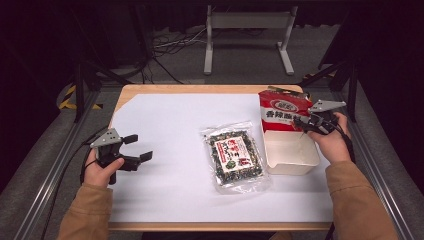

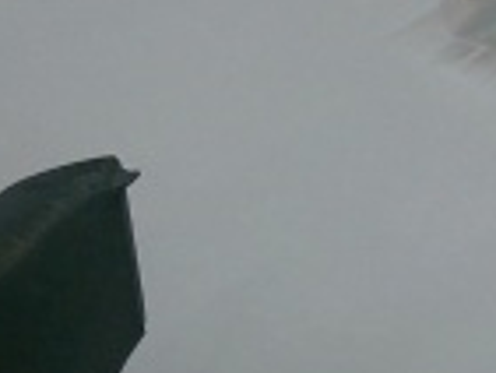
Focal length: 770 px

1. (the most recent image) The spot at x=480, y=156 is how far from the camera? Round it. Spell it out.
ten inches
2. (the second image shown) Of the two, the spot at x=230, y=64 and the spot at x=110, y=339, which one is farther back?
the spot at x=230, y=64
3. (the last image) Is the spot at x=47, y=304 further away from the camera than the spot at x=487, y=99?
no
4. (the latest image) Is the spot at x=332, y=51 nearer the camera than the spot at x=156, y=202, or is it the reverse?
the spot at x=156, y=202
